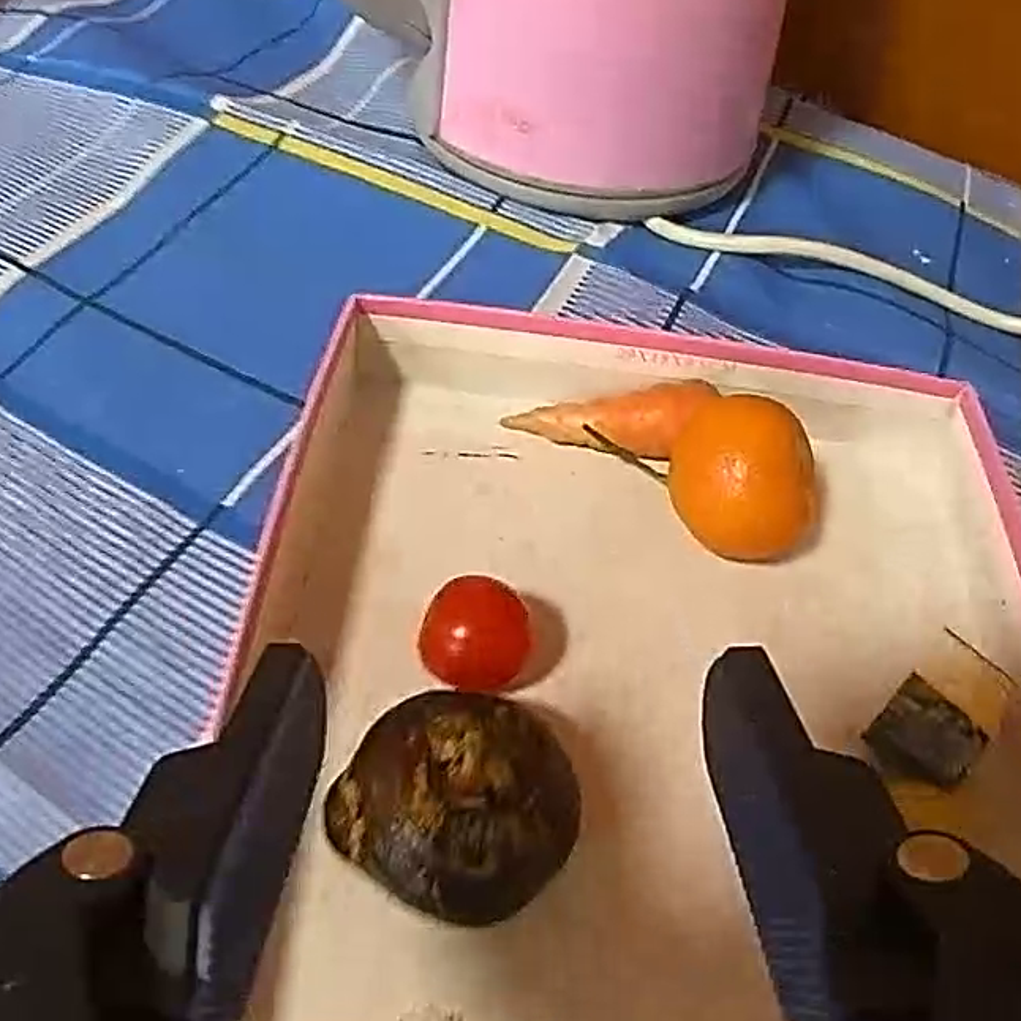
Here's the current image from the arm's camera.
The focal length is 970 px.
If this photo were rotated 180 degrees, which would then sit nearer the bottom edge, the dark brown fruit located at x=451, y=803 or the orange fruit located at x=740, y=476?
The orange fruit
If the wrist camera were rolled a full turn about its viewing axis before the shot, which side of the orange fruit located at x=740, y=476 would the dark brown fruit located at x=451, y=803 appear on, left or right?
Left
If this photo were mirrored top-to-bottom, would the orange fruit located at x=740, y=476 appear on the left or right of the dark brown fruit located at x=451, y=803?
Right
